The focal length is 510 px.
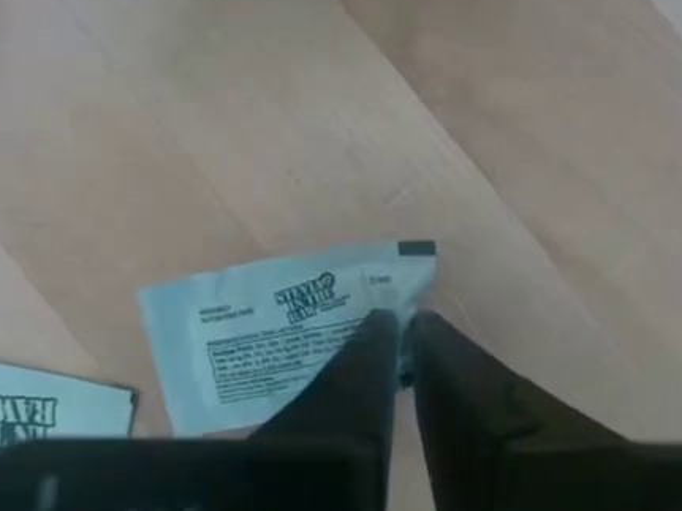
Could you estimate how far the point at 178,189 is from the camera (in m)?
0.10

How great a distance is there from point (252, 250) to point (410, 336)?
0.118ft

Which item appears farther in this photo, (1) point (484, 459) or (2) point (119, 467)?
(1) point (484, 459)

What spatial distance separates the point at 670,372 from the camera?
0.10 meters

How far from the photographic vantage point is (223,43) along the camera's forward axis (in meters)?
0.10

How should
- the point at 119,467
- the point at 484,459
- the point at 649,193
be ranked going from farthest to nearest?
the point at 649,193, the point at 484,459, the point at 119,467

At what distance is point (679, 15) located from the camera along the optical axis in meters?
0.09

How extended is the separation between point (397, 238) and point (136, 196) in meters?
0.05

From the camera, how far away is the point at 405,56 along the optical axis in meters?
0.10

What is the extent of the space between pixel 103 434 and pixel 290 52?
0.289ft

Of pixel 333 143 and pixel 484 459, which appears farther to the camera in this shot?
pixel 333 143

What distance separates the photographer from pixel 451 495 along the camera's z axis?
0.08m

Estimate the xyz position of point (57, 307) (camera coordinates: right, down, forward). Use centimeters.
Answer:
(-6.0, 1.1, 10.8)

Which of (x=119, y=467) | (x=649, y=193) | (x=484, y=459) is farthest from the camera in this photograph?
(x=649, y=193)

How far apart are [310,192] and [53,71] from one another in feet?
0.19

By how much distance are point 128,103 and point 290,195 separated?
0.04 m

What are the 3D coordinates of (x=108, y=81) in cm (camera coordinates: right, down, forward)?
(-4.7, -3.5, 10.3)

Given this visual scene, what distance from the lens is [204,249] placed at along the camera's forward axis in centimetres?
10.4

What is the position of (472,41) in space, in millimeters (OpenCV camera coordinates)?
(25, -40, 96)

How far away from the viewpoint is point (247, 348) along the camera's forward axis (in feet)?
0.34

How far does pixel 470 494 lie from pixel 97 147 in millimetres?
94

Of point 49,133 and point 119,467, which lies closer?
point 119,467

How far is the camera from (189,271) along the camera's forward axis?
0.343 feet
